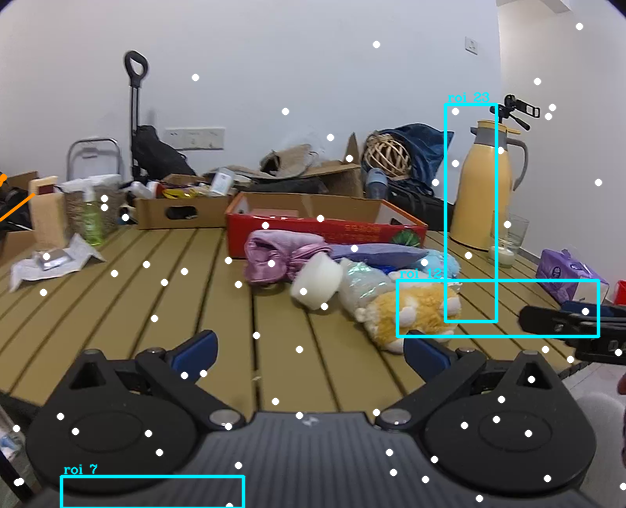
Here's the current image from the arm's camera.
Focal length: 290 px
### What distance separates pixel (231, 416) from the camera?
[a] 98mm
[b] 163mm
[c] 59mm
[c]

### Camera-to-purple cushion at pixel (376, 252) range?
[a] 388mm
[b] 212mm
[a]

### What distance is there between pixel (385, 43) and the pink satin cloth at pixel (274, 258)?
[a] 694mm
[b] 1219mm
[b]

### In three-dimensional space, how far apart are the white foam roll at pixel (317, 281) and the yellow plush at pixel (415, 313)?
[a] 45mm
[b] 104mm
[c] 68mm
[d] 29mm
[b]

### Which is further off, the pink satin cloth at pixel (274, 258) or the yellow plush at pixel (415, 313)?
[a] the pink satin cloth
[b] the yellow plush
[a]

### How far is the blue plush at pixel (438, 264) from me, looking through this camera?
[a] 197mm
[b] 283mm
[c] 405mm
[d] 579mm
[c]

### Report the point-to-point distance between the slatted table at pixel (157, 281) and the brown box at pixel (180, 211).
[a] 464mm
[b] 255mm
[b]

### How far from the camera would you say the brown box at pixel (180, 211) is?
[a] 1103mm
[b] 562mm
[b]

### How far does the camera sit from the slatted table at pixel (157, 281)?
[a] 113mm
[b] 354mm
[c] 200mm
[b]

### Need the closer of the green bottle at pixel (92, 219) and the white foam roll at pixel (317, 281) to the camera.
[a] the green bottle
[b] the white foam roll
[b]

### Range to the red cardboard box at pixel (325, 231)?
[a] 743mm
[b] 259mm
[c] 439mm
[c]

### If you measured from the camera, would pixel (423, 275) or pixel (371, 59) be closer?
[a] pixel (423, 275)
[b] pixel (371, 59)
[a]

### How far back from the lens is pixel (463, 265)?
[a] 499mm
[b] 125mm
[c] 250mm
[a]

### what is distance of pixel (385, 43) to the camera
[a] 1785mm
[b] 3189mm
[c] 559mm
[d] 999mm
[d]

